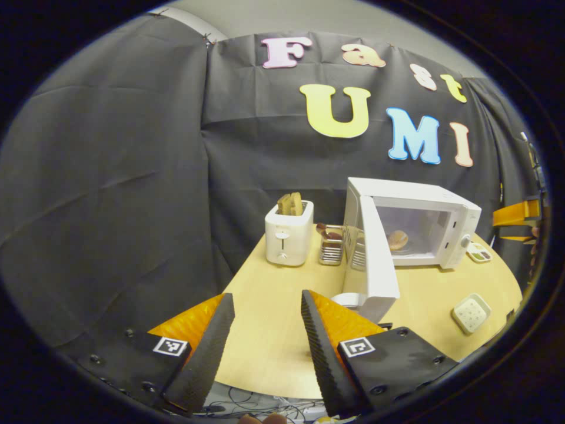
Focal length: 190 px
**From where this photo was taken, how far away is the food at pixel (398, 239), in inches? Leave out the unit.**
23.0

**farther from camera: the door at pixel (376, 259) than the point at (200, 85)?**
no

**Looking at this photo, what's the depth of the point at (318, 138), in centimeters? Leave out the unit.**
84.9

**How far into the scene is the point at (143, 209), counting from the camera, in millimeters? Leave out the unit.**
568

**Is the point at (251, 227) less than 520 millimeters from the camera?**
no

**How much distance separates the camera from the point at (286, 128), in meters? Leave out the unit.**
0.834

